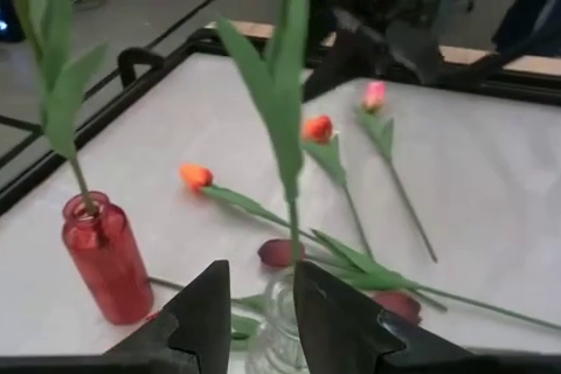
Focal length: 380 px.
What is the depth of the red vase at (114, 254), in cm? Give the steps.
Physical size ≈ 4.8 cm
Edges: (79, 270), (135, 246)
Size in the image = √((135 - 79)² + (270 - 246)²) = 61 px
Depth = focal length · physical size / size in the image = 380 · 4.8 / 61 = 29.9 cm
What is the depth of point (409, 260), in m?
0.395
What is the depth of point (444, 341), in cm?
6.3
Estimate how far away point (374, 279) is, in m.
0.368
